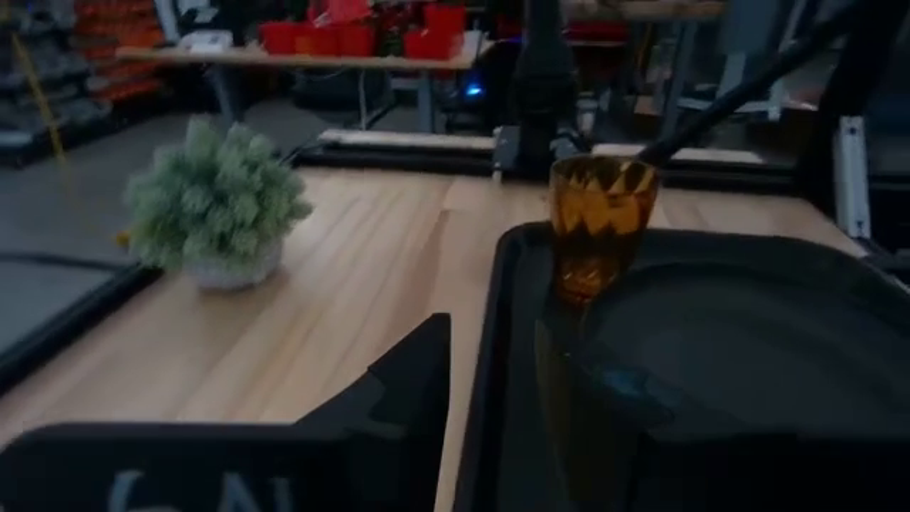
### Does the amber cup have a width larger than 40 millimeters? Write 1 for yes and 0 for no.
1

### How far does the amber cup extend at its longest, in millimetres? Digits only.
116

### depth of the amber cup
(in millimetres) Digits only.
402

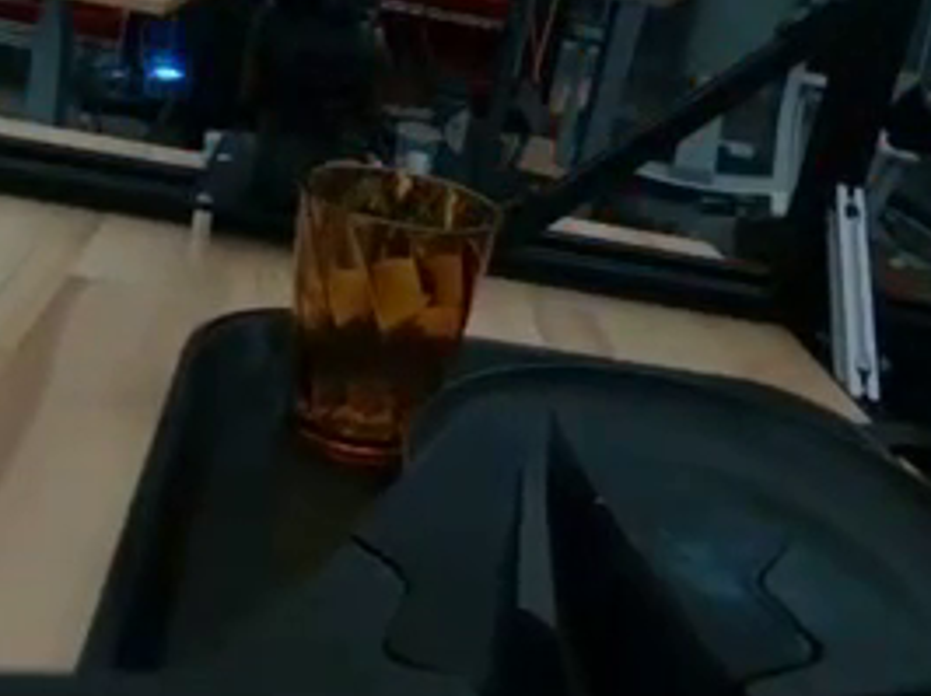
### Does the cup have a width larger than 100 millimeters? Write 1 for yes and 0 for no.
0

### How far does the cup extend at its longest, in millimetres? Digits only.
130

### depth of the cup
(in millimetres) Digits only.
453

